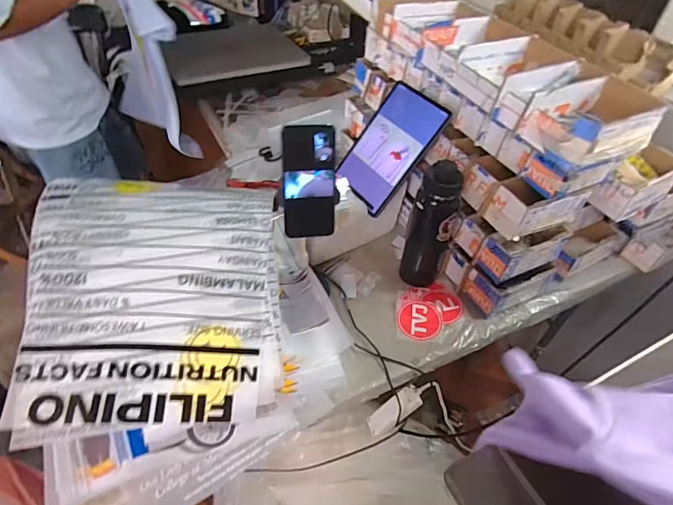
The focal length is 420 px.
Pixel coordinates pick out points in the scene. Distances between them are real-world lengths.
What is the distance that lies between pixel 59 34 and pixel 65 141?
29.4 centimetres

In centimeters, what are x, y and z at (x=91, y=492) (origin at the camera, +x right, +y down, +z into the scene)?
(-30.2, 29.6, 52.0)

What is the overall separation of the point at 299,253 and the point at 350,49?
132.1 centimetres

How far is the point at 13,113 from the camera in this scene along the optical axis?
1213mm

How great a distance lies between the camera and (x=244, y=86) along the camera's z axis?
153.6 centimetres

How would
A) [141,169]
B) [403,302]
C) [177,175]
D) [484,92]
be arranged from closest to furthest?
[484,92]
[403,302]
[141,169]
[177,175]

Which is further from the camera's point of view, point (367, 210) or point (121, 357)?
point (367, 210)

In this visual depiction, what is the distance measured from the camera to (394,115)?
882 millimetres

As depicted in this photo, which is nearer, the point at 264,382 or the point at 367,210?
the point at 264,382

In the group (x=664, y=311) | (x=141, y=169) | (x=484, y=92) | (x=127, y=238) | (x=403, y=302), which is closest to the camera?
(x=127, y=238)

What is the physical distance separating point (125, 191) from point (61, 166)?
947mm

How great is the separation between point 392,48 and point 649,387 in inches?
31.51

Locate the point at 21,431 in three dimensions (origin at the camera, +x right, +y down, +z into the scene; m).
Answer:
(-0.340, 0.193, 0.455)

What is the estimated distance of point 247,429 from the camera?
64.0cm

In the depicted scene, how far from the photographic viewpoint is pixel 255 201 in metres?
0.619

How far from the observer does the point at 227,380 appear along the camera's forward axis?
51.2 cm

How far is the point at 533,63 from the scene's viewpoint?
2.627 ft

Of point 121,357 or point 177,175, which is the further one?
point 177,175

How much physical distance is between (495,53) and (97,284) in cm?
76.4

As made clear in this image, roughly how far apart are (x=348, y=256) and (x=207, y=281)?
451mm

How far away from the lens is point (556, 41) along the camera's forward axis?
2.858ft

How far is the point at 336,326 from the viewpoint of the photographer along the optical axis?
67.2cm

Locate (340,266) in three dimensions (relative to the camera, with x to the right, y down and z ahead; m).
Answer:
(0.008, 0.032, 0.921)
